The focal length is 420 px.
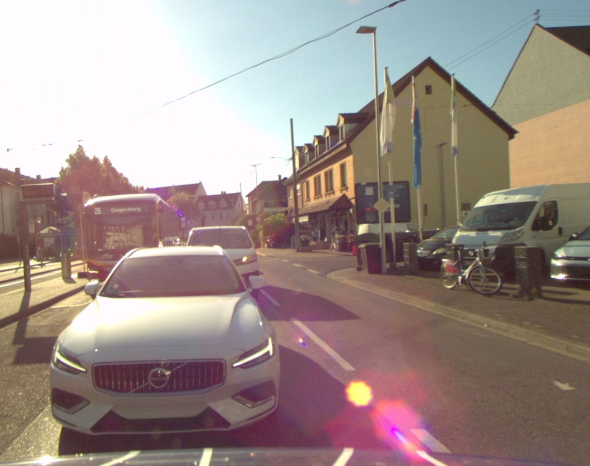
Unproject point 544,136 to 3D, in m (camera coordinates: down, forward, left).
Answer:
(-7.89, 39.55, -19.59)

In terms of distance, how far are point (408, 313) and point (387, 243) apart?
8.55 meters

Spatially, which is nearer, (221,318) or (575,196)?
(221,318)

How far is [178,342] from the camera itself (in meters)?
3.06

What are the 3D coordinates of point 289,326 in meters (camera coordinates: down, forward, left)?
(1.70, 7.64, 0.19)

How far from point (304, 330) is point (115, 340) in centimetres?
471

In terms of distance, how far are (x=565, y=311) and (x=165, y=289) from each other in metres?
7.15

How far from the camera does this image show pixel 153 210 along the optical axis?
44.0 feet

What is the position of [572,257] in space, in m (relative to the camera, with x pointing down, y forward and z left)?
(0.55, 10.30, -5.67)

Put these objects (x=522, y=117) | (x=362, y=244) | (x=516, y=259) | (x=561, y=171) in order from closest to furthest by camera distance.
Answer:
1. (x=516, y=259)
2. (x=362, y=244)
3. (x=561, y=171)
4. (x=522, y=117)

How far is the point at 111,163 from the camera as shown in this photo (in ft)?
208

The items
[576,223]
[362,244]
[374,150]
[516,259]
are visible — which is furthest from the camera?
[374,150]

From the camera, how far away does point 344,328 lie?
7.65m

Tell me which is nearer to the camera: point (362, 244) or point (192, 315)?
point (192, 315)

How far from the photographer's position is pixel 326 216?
3673 centimetres

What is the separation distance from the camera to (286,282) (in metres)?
14.6

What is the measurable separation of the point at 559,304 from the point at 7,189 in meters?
62.4

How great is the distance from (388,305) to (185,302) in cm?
624

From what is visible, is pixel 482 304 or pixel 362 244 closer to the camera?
pixel 482 304

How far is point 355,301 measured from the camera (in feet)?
34.8

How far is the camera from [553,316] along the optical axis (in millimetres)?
8284

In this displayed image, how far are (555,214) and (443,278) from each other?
12.0 feet

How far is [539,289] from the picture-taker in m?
11.2
